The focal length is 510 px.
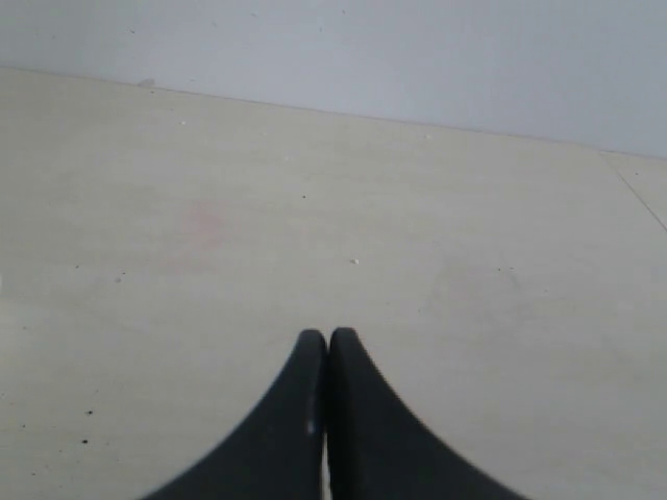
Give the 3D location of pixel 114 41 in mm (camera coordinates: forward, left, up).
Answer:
(634, 267, 231)

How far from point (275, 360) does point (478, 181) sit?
35.2 cm

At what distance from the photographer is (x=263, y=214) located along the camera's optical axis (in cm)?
47.9

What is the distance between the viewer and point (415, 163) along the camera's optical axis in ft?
1.993

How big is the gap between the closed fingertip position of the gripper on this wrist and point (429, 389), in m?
0.241

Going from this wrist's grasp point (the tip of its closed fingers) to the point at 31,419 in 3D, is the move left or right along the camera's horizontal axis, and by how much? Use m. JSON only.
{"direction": "left", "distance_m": 0.166}

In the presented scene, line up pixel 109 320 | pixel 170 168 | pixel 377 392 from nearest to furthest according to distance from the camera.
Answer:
pixel 377 392 < pixel 109 320 < pixel 170 168

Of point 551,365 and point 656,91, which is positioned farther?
point 656,91

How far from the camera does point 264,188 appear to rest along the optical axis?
1.696 feet

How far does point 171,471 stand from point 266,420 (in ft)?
0.760

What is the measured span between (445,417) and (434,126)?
0.459m

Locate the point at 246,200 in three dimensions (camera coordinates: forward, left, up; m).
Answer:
(0.493, 0.082, 0.028)

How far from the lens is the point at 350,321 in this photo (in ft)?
1.250

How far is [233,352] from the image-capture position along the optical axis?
0.343 meters

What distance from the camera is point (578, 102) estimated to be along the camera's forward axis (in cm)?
67.1

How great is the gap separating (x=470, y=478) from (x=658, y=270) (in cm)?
51.9

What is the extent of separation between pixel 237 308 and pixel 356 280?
10.1 centimetres

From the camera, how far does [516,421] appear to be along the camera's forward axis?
1.081 ft

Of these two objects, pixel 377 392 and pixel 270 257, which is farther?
pixel 270 257

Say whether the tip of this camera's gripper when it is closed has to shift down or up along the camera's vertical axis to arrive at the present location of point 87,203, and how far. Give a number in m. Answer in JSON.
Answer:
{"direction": "up", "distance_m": 0.055}

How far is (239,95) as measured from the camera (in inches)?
26.54

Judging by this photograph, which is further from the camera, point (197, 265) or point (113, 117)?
point (113, 117)

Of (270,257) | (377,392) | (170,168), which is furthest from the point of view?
(170,168)

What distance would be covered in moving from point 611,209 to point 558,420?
1.073 ft

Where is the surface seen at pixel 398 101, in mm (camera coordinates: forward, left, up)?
(674, -87, 168)

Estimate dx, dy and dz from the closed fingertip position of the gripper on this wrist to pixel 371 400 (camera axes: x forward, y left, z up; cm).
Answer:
(-3.6, -0.7, 0.4)

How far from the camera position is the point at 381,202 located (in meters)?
0.525
